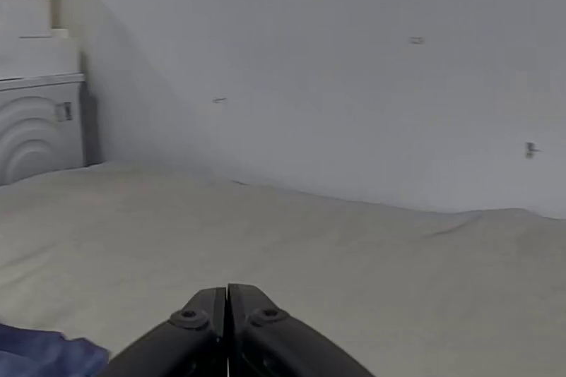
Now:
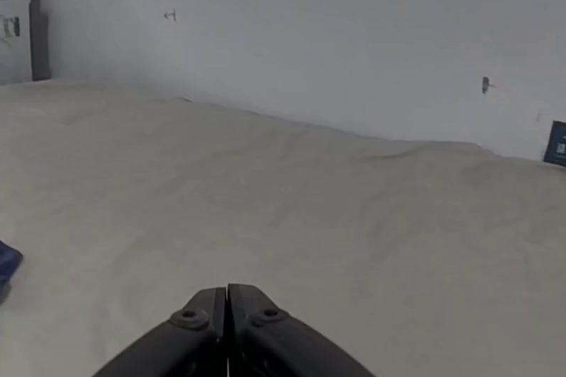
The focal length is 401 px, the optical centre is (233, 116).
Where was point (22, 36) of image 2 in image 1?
[73, 120]
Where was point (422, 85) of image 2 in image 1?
[469, 156]
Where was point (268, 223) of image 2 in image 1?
[339, 310]
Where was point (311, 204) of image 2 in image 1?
[376, 287]
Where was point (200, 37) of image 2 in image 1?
[251, 120]
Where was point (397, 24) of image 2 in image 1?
[442, 98]
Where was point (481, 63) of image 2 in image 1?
[524, 129]
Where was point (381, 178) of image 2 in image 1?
[438, 254]
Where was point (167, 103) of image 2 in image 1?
[223, 187]
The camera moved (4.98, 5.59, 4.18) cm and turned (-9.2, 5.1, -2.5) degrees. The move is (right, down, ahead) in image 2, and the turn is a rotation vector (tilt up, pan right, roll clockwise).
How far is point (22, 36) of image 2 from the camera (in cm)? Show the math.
Match in image 1: (73, 120)
Lens distortion: too large to triangulate
Estimated depth ≈ 139.1 cm
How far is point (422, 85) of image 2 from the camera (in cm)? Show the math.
Match in image 1: (469, 156)
Lens distortion: too large to triangulate
Estimated depth ≈ 101.1 cm
